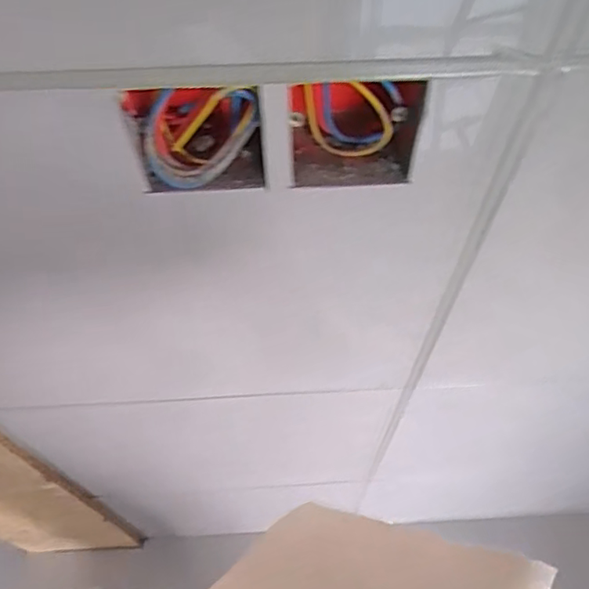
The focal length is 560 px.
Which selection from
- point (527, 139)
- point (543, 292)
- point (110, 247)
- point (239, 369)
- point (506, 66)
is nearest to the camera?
point (506, 66)

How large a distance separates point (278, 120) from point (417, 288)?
0.200 meters

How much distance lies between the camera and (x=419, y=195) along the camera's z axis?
13.75 inches

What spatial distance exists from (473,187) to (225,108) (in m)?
0.160

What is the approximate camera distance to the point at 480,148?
320mm

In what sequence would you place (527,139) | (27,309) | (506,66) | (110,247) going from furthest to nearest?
(27,309), (110,247), (527,139), (506,66)

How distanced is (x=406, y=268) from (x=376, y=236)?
0.151 feet

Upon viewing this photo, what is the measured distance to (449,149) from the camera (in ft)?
1.044

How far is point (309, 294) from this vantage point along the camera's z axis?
1.424 ft

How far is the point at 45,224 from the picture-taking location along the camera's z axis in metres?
0.362

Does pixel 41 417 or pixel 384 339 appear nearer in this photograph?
pixel 384 339

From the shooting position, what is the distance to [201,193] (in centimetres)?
33.1

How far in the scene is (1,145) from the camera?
11.83 inches

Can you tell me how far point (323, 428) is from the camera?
2.226 ft

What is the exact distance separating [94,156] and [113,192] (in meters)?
0.030

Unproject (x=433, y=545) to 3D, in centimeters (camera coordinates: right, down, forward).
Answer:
(5.7, 10.3, 22.8)

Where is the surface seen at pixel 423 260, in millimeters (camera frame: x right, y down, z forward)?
(95, -25, 409)

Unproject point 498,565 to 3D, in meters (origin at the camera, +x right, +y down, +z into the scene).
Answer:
(0.075, 0.100, 0.205)

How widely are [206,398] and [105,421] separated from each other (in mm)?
127

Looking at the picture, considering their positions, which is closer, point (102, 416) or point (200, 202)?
point (200, 202)

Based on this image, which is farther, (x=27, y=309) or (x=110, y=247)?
(x=27, y=309)

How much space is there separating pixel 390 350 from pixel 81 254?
286 millimetres

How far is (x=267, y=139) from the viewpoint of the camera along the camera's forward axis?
0.996 ft
